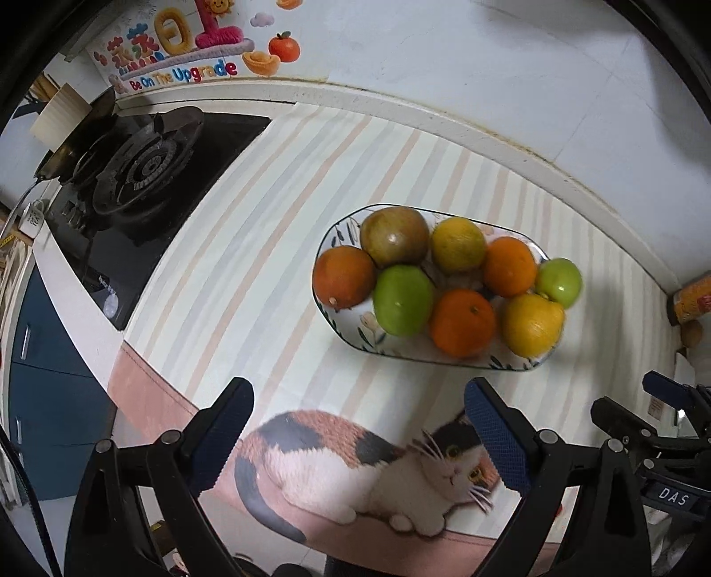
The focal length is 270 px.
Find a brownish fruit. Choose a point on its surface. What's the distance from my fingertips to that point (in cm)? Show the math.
Where the fingertips would meet: pixel (356, 372), depth: about 13.1 cm
Brownish fruit: pixel (395, 235), depth: about 22.5 cm
Forward = object depth - fingertip depth = 22.5 - 13.1 = 9.4 cm
Right of the fingertips: about 3.3 cm
Down from the fingertips: about -9.1 cm
Distance = sqrt(forward^2 + right^2 + down^2) = sqrt(9.4^2 + 3.3^2 + (-9.1)^2) = 13.5 cm
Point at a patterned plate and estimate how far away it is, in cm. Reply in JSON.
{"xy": [341, 231], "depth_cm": 27.5}
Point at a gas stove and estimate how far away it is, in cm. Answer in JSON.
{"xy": [142, 177], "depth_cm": 32.4}
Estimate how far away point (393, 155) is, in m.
0.336
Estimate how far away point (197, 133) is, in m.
0.297
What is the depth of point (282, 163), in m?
0.335
